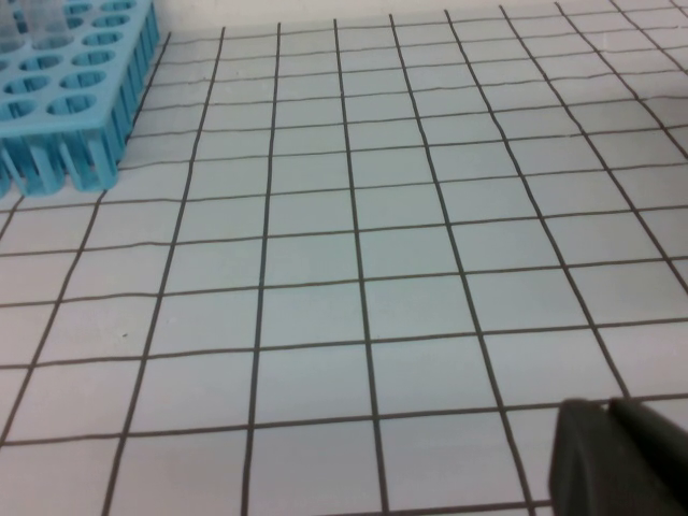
(1) Depth of the spot at x=283, y=309 from the viewer? Report lengths in centimetres.
Solution: 31.0 centimeters
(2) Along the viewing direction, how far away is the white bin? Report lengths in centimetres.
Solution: I don't see the white bin anywhere in the frame.
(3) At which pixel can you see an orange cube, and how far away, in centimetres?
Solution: I'd need a view that shows the orange cube, and this one doesn't.
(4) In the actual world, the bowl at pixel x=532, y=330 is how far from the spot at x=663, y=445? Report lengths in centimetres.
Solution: This image doesn't seem to have a bowl in it.
(5) What's the distance between the rack at pixel x=75, y=106 and the spot at x=470, y=249? Report lengths in centimetres.
Solution: 23.5 centimeters
(6) depth of the spot at x=574, y=214
Report lengths in centimetres.
Solution: 36.1 centimeters
